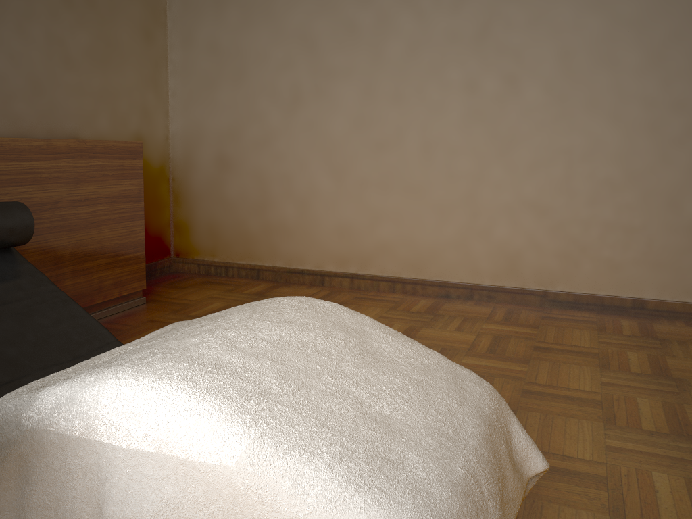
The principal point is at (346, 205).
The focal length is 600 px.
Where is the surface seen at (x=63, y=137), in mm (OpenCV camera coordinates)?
(-1552, -376, 3284)

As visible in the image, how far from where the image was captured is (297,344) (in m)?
1.11

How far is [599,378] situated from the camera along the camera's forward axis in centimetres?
226

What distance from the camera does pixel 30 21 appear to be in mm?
3058

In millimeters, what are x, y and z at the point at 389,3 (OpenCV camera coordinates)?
(253, -1174, 3468)

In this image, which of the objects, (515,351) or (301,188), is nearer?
(515,351)

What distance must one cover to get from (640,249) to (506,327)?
849mm

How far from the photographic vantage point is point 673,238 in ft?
9.93

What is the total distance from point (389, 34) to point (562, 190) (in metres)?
1.32

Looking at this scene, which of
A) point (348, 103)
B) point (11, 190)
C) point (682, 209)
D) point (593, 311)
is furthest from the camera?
point (348, 103)

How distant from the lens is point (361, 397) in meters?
1.01

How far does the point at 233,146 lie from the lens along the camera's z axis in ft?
12.9

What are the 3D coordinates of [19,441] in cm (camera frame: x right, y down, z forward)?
(-53, 38, 96)

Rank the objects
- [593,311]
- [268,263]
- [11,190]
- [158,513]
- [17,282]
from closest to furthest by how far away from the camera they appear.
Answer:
[158,513] < [17,282] < [11,190] < [593,311] < [268,263]

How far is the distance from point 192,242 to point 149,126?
838mm

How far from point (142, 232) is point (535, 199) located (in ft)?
7.06

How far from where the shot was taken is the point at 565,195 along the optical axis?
3199 mm

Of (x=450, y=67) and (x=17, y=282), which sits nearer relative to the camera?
(x=17, y=282)

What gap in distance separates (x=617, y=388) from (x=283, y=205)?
2272 mm

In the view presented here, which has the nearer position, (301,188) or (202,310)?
(202,310)

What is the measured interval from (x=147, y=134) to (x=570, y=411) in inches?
120

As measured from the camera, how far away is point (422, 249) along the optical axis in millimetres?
3519

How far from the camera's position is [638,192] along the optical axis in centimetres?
307
